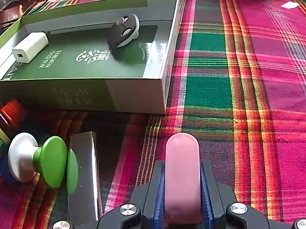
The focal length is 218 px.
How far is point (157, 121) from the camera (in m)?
0.155
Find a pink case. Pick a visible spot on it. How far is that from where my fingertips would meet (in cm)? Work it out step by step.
Where the fingertips would meet: at (181, 172), depth ≈ 12.9 cm
Pink case: at (182, 176), depth ≈ 10.4 cm
Ahead = object depth - fingertip depth = 10.4 - 12.9 = -2.5 cm
Right of the fingertips ≈ 0.0 cm
Down from the fingertips ≈ -0.5 cm
Total distance = √(ahead² + right² + down²) = √((-2.5)² + 0.0² + (-0.5)²) = 2.5 cm
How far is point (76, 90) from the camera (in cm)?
14.3
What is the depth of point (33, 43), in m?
0.210
